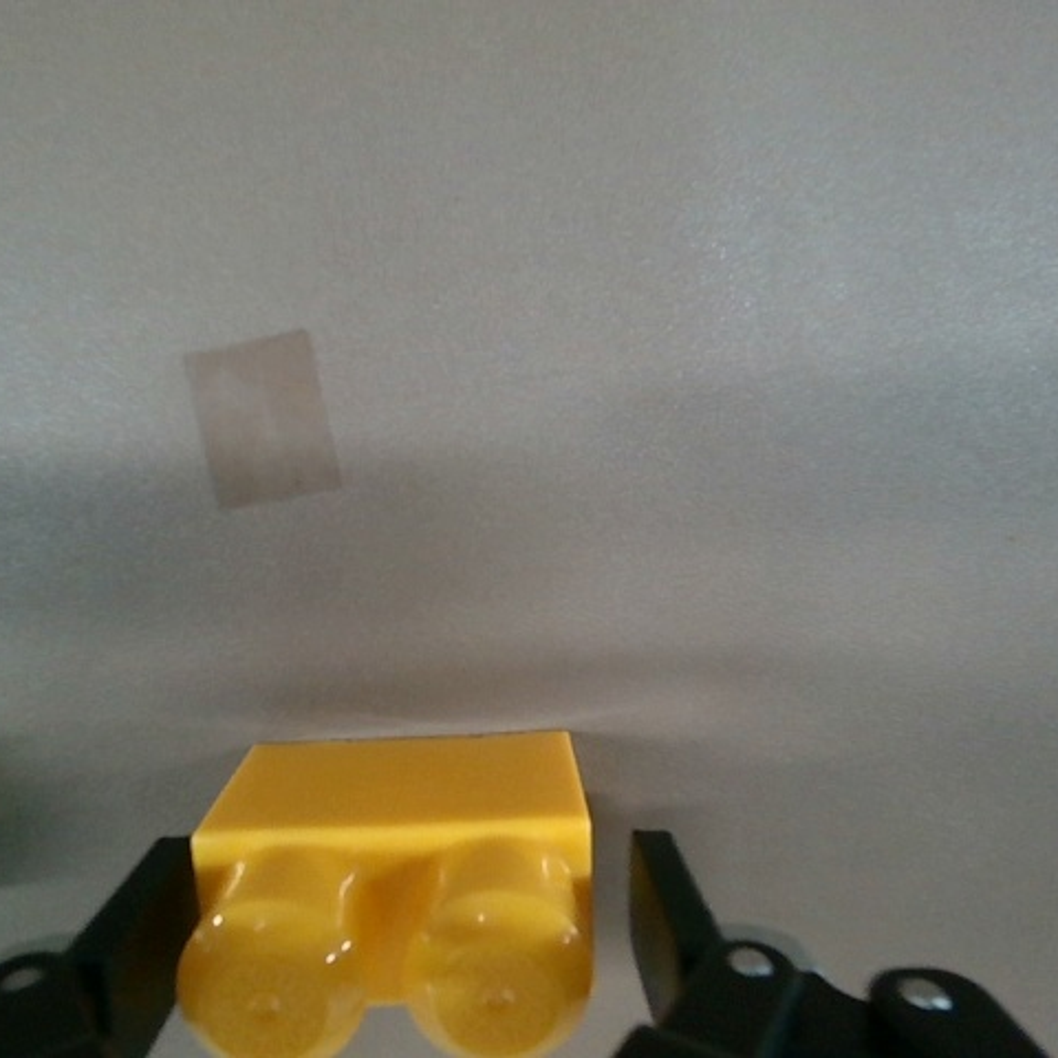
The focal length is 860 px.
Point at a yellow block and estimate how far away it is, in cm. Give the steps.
Position in the image: (413, 871)
Edge pixels: (201, 894), (589, 894)
Span in the image = 589 - 201 = 388 px
Physical span ~ 5.9 cm
Depth = focal length * physical span / span in the image = 860 * 5.9 / 388 = 13.1 cm
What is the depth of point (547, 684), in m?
0.165
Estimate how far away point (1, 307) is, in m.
0.155
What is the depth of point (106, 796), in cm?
16.8
